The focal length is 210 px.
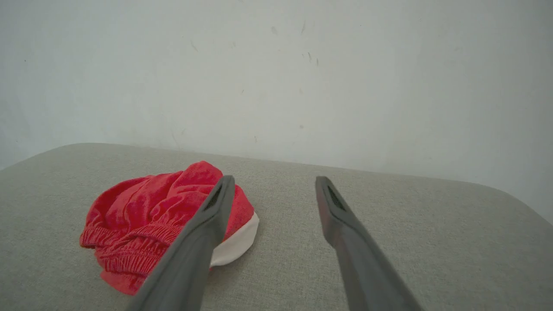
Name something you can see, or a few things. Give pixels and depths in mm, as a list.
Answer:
- shorts (143,220): 219 mm
- waistband (129,255): 184 mm

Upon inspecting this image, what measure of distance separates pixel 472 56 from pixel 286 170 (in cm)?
43.0

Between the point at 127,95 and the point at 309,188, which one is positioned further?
the point at 127,95

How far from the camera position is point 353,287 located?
2.45 inches

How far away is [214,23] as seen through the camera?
0.479 meters

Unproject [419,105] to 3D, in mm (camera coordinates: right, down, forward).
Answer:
(322, -109, 462)

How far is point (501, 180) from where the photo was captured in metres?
0.491

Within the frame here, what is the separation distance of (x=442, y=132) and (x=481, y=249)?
311 millimetres

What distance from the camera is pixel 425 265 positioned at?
0.740 ft

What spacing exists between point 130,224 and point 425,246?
1.090 feet

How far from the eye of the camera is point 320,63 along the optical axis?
1.539 feet

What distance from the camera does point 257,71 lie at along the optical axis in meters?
0.508

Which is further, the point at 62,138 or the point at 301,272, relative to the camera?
the point at 62,138

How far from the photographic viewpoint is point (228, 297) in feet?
0.643

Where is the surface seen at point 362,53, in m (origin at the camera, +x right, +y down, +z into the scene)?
(0.186, -0.212, 0.441)

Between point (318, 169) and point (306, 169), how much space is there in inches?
0.92

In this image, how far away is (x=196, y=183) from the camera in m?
0.258

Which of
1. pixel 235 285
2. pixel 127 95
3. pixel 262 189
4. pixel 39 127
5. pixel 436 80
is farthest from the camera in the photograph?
pixel 39 127
